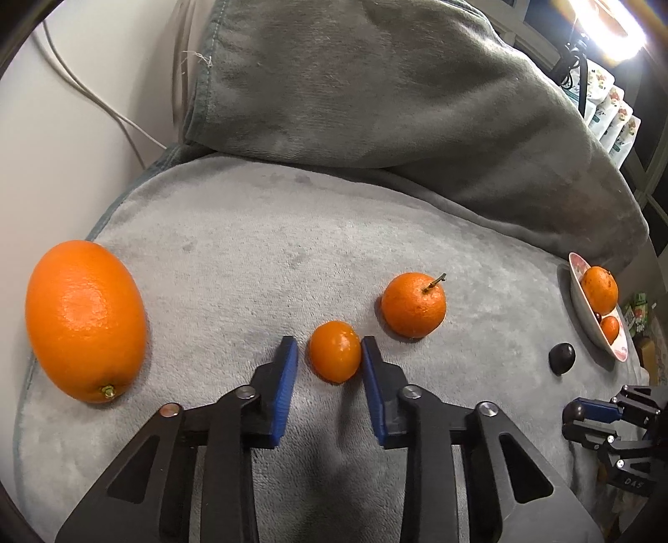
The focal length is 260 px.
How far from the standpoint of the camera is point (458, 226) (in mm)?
231

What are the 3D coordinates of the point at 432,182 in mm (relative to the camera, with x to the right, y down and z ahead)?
(110, -101, 244)

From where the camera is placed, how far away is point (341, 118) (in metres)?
0.19

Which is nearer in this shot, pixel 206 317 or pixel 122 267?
pixel 122 267

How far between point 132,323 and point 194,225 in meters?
0.09

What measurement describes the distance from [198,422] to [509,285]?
0.814ft

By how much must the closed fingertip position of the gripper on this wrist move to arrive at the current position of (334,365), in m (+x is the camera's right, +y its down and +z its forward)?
(0.002, 0.003, -0.023)

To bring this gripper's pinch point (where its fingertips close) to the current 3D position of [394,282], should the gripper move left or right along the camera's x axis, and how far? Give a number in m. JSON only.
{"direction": "right", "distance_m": 0.036}

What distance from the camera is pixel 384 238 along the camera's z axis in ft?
0.61

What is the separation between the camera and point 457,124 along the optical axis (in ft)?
0.56

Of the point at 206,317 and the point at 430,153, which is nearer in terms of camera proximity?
the point at 206,317

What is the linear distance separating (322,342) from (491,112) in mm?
233

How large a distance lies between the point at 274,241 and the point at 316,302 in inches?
1.96

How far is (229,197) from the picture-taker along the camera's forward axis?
0.18 m

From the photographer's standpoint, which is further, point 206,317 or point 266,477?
point 206,317

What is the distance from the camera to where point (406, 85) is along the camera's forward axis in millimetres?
160

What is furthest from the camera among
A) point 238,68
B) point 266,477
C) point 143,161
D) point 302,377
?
point 143,161

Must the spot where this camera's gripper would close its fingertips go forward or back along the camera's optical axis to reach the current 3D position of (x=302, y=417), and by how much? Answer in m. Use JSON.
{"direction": "back", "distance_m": 0.030}

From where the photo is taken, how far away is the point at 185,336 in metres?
0.11

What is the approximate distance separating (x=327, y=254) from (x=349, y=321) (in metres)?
0.05

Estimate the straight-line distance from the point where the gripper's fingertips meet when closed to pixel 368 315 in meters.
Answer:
0.03

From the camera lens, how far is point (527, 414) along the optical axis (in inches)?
4.60

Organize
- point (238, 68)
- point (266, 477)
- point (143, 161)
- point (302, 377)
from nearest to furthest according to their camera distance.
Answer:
point (266, 477) → point (302, 377) → point (238, 68) → point (143, 161)

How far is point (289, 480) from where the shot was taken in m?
0.08

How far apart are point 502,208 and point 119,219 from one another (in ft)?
1.25

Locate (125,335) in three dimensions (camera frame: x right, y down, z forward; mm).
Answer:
(-79, 22, 75)

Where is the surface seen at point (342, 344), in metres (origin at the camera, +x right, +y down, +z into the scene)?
(0.006, 0.029, 0.110)
